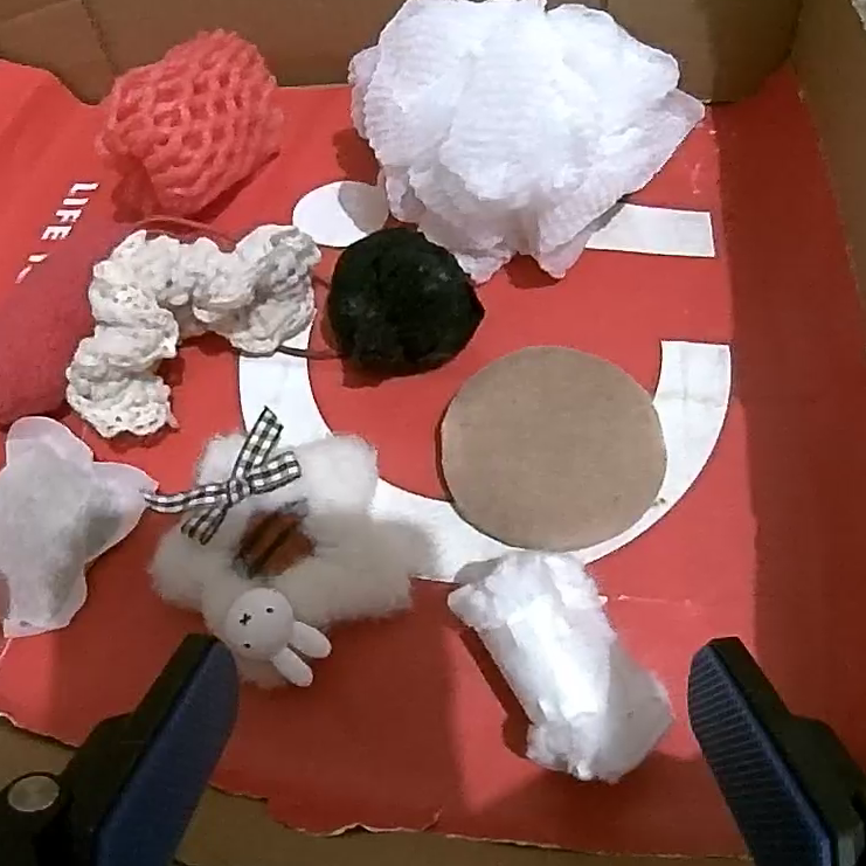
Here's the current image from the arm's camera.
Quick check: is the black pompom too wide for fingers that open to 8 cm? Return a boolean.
false
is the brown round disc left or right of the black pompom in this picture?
right
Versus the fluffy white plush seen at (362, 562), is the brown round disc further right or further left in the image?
right
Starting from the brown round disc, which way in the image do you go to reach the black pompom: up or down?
up
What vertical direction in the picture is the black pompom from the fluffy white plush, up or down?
up
